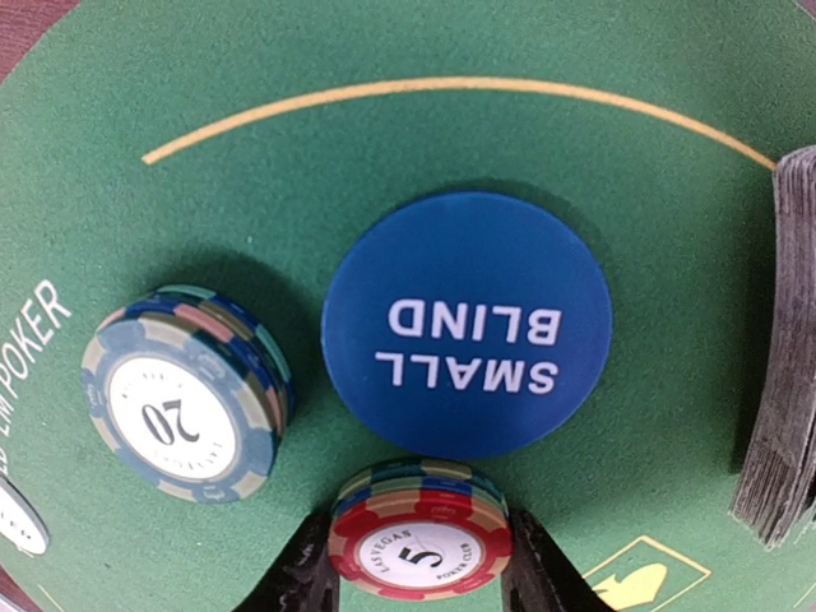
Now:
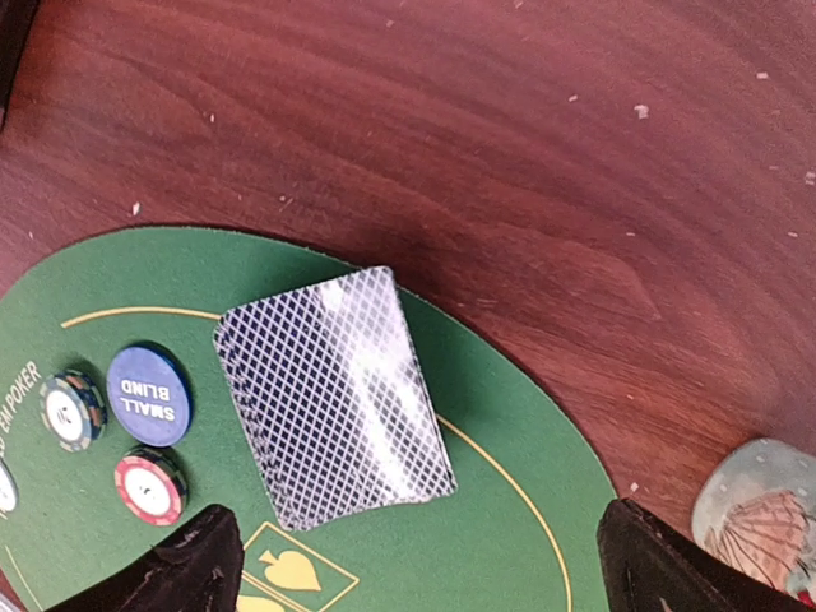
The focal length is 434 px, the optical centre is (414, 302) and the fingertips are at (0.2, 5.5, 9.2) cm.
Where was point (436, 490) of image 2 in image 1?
out of view
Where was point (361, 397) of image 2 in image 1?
out of view
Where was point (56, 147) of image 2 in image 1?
out of view
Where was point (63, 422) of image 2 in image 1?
[166, 439]
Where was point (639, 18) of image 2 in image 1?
out of view
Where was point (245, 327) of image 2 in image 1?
out of view
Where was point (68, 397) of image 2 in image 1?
[185, 370]
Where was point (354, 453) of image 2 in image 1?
out of view
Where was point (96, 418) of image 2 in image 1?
[280, 417]
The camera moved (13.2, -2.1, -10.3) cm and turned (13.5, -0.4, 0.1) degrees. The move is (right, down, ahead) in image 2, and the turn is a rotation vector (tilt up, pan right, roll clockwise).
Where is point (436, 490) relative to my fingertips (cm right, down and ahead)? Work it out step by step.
Match in image 1: out of view, so can't triangulate
Depth ~ 14.6 cm
Right of the camera ~ 0.8 cm
Down from the camera ~ 6.7 cm
From the fingertips = (right, down, depth) - fingertips = (0.8, 6.7, 14.6) - (0.2, 5.5, 9.2) = (0.6, 1.2, 5.4) cm
Between the fingers? no
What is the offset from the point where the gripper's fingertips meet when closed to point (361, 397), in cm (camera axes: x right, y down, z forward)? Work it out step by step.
Match in image 1: out of view, so can't triangulate
Depth ~ 14.6 cm
Right of the camera = (x - centre x) * depth / focal length = (361 - 414) * 14.6 / 434 = -1.8 cm
Down from the camera = (y - centre y) * depth / focal length = (397 - 302) * 14.6 / 434 = 3.2 cm
From the fingertips = (right, down, depth) - fingertips = (-1.8, 3.2, 14.6) - (0.2, 5.5, 9.2) = (-2.0, -2.3, 5.4) cm
Between the fingers? no
